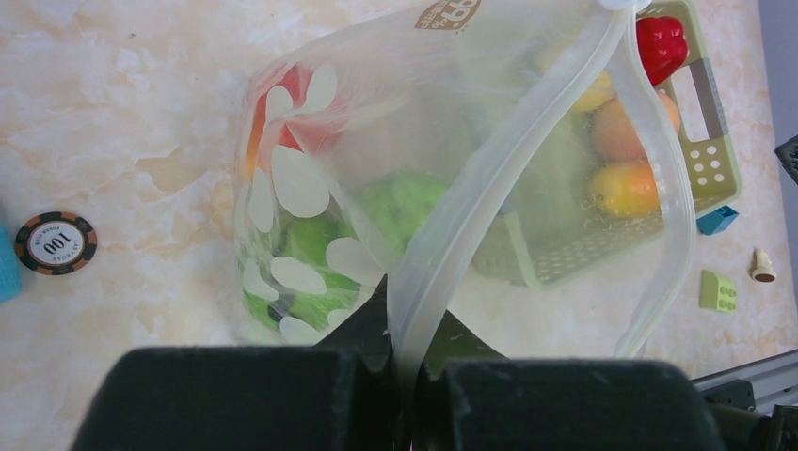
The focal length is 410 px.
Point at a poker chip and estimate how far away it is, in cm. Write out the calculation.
Position in the image: (56, 237)
Edge pixels: (56, 211), (56, 274)
Size in the image = 274 − 211 = 63 px
Physical size ≈ 3.9 cm
Depth = focal length × physical size / size in the image = 410 × 3.9 / 63 = 25.4 cm
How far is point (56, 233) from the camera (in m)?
0.25
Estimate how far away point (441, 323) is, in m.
0.09
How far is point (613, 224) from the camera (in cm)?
40.0
